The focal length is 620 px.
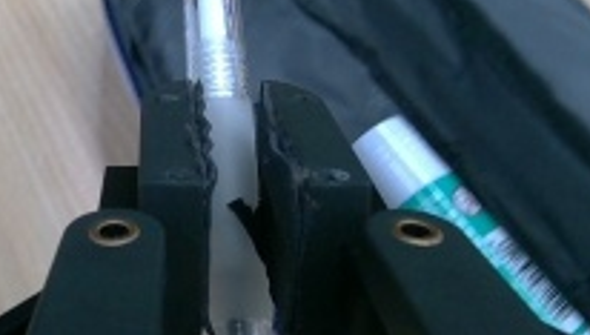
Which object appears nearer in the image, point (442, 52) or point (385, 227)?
point (385, 227)

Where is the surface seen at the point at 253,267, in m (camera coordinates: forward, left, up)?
(0.092, 0.006, -0.014)

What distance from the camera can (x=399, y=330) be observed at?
66 millimetres

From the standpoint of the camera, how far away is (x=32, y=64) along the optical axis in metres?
0.234

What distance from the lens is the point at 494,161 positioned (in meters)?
0.235

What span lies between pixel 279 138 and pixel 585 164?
15.1 cm

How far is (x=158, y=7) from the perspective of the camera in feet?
0.771

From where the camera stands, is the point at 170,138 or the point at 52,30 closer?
the point at 170,138

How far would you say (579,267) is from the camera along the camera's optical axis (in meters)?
0.224

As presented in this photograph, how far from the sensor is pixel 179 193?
7.5 cm

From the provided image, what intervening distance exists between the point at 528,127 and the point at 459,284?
6.57 inches

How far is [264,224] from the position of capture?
0.300 ft

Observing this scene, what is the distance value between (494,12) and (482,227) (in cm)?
7.6

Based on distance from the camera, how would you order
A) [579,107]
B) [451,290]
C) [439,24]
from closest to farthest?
1. [451,290]
2. [579,107]
3. [439,24]

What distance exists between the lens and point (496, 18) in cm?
22.7

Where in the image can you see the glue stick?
[468, 233]

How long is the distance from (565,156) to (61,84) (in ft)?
0.582

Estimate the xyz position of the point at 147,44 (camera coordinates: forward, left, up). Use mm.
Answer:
(224, 55, 46)
